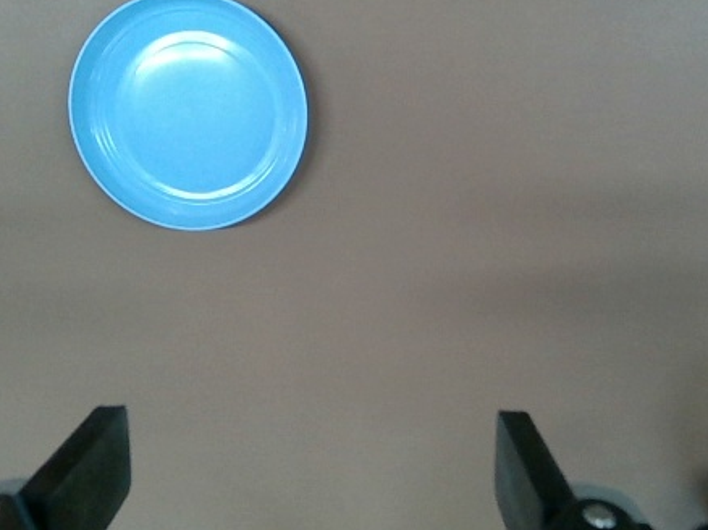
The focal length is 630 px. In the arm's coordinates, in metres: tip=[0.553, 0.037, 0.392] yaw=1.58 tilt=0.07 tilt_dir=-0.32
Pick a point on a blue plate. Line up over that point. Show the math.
Blue plate: at (188, 110)
Where the gripper would land: (353, 184)
Offset right in the image ≈ -0.140 m
Offset up in the image ≈ 0.066 m
Image right, in the arm's axes = (cos(yaw), sin(yaw)) = (cos(1.58), sin(1.58)) = (-0.009, 1.000)
Image up, in the arm's axes = (-sin(yaw), cos(yaw)) = (-1.000, -0.009)
Move = offset right * image right + offset up * image up = -0.140 * (-0.009, 1.000) + 0.066 * (-1.000, -0.009) = (-0.065, -0.141) m
New position = tip + move = (0.553, 0.037) + (-0.065, -0.141) = (0.488, -0.104) m
Distance to move = sqrt((-0.065)^2 + (-0.141)^2) = 0.155 m
Lined up to begin with (within 0.02 m)? 0.155 >= 0.02, so no
